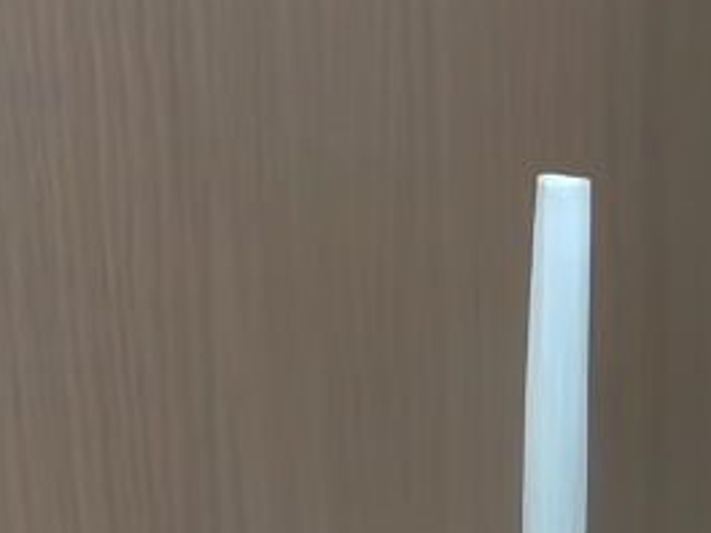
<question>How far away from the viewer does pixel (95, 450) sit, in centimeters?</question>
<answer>~36.1 cm.</answer>
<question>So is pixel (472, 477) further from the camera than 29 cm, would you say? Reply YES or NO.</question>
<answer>YES.</answer>
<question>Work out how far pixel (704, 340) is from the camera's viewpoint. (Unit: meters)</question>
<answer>~0.603 m.</answer>
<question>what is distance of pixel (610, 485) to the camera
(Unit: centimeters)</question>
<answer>~55.0 cm.</answer>
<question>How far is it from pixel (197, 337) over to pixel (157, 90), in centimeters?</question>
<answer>~8.5 cm.</answer>
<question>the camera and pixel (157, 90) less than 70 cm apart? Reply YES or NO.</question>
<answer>YES.</answer>
